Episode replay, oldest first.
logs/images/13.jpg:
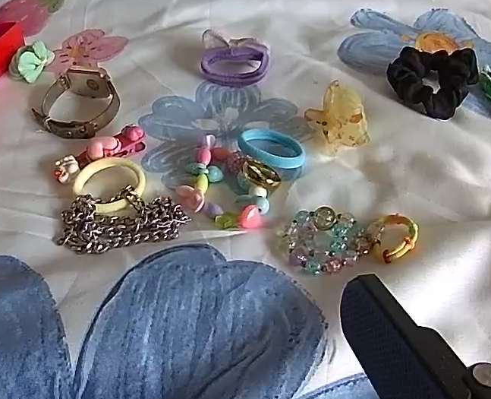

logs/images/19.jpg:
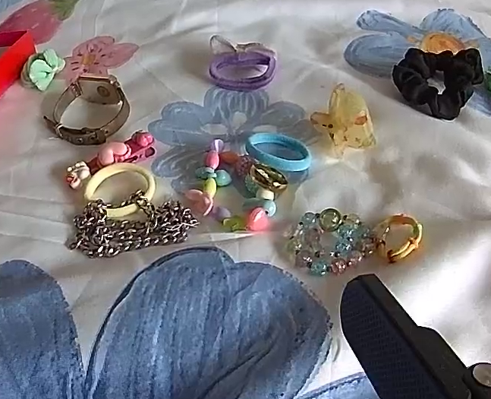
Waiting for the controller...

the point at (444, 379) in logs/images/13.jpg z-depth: 0.078 metres
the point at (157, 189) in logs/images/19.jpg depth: 0.264 metres
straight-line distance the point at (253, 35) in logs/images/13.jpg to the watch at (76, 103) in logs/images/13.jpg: 0.156 metres
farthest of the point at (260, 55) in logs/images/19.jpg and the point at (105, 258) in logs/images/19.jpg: the point at (260, 55) in logs/images/19.jpg
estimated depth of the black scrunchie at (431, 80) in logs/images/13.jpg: 0.314 metres
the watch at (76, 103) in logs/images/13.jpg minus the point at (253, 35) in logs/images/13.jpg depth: -0.060 metres
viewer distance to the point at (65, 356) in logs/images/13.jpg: 0.168 metres
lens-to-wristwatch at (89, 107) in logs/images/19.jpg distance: 0.323 metres
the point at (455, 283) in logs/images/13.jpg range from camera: 0.202 metres
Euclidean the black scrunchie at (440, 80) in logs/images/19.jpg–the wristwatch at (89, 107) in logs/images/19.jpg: 0.260 metres
